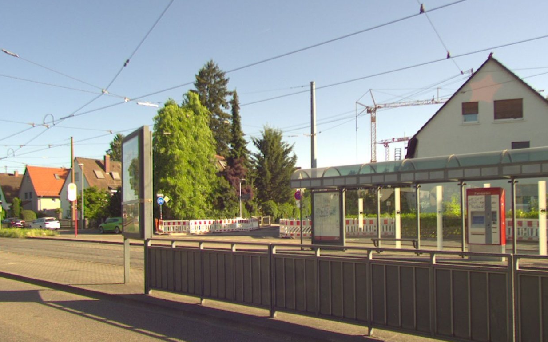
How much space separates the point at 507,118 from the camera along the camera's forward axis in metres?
29.8

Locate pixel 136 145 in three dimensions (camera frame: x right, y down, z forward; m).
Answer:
(-2.48, -0.44, 7.98)

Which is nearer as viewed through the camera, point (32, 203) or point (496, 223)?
point (496, 223)

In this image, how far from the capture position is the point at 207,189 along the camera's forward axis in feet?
136

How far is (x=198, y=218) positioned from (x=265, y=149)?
19734 mm

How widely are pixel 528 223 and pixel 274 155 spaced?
38.3 m

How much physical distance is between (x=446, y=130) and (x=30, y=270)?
88.7 ft

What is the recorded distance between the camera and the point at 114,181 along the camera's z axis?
67.0m

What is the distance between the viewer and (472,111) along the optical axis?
30.4 meters

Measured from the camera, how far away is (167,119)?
1522 inches

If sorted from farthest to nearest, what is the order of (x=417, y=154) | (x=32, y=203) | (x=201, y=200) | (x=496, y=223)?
1. (x=32, y=203)
2. (x=201, y=200)
3. (x=417, y=154)
4. (x=496, y=223)

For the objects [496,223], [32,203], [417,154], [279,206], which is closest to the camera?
[496,223]

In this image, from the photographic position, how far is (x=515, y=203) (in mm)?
12429

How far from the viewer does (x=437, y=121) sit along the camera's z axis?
3088 cm

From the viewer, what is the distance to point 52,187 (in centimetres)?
7442

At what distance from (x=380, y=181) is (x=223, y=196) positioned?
97.6ft

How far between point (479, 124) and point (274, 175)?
104ft

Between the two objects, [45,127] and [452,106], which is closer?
[45,127]

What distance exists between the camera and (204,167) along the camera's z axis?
138 feet

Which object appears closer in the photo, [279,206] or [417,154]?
[417,154]

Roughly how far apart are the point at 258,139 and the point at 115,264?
4597 cm

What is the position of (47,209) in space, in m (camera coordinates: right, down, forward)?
(-37.52, 6.16, 72.44)

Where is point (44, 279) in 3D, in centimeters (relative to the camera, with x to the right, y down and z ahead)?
(-511, 235, 964)
